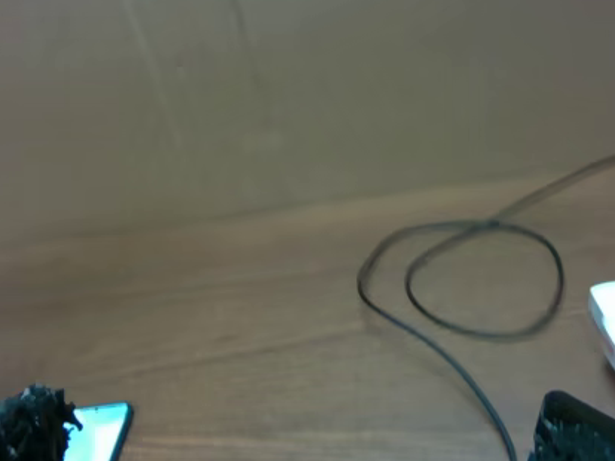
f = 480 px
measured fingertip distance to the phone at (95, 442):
427 mm
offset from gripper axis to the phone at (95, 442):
left 195 mm and down 285 mm
